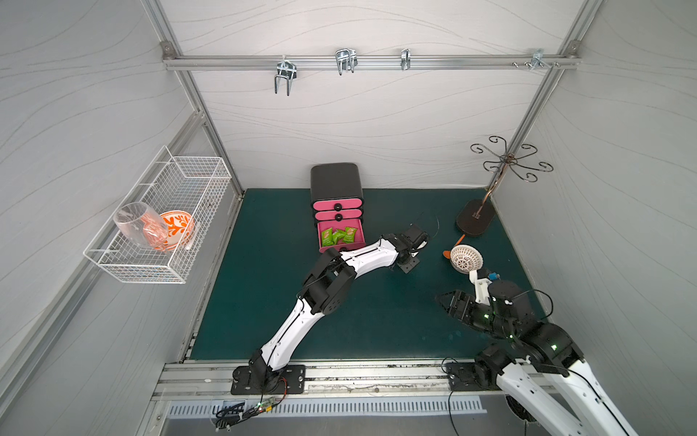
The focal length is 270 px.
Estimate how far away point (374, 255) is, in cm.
66.3
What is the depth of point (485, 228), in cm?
107.2
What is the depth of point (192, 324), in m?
0.902
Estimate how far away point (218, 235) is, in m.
1.118
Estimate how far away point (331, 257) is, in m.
0.605
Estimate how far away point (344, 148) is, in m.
1.122
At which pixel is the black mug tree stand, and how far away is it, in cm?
(476, 216), 112.2 cm
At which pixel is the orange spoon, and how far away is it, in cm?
(446, 253), 101.1 cm
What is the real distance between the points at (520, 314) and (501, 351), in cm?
22.3
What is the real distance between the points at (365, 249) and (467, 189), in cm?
79.8
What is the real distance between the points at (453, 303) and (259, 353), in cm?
49.0
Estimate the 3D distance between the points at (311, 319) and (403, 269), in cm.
40.1
